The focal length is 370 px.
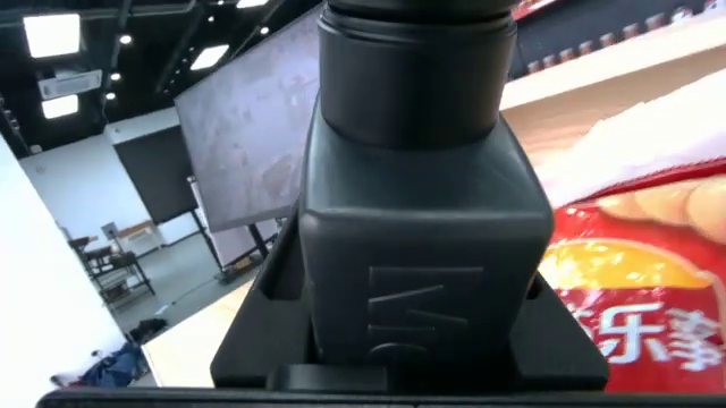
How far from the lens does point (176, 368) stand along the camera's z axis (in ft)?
1.558

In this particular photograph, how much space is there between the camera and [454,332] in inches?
2.65

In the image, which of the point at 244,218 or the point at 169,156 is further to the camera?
the point at 169,156

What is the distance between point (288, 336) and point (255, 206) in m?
0.610

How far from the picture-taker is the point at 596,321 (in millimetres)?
107

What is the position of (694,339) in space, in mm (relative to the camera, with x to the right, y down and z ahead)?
(84, 34, 93)

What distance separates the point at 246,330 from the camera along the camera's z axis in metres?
0.076

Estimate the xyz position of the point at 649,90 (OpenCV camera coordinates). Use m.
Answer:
(0.275, -0.110, 0.353)

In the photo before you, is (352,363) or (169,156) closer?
(352,363)

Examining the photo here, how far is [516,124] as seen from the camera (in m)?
0.451

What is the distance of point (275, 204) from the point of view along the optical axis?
63.5 cm

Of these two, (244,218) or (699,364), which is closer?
(699,364)

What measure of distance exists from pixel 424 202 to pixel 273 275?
0.153 feet

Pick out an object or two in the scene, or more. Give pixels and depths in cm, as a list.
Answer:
- bottle (414, 227): 5.4 cm
- red packet (647, 296): 10.5 cm

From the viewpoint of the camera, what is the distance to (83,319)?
2.245m

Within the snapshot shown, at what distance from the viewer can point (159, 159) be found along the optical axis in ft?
9.317

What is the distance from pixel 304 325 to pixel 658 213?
0.122 m

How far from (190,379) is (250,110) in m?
0.406
